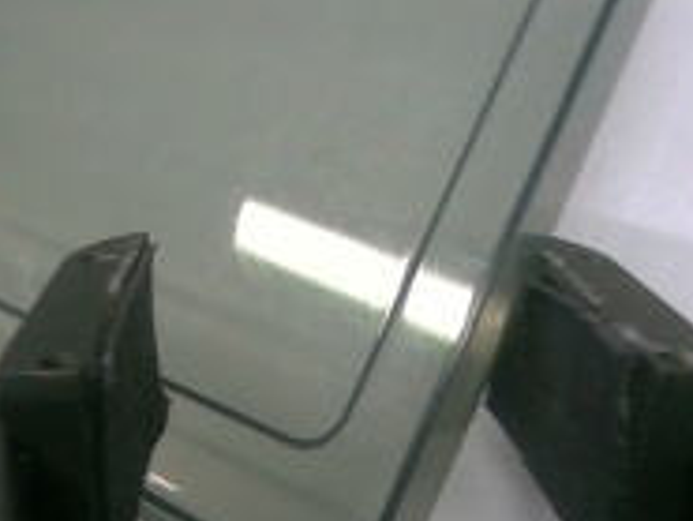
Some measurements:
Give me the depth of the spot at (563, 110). 0.127 m
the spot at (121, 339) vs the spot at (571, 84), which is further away the spot at (571, 84)
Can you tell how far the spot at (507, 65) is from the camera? 0.136 m
